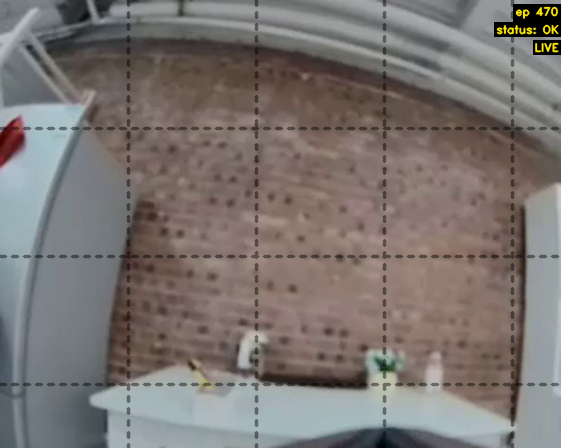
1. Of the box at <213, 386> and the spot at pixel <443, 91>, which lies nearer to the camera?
box at <213, 386>
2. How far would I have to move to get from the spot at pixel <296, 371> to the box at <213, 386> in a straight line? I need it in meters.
0.55
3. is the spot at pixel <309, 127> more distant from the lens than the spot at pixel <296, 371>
Yes.
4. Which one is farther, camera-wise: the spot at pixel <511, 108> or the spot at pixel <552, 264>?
spot at pixel <511, 108>
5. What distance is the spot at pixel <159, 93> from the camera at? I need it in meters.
1.59
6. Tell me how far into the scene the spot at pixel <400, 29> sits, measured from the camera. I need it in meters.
1.42
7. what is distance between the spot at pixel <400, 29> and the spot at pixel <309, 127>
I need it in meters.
0.78
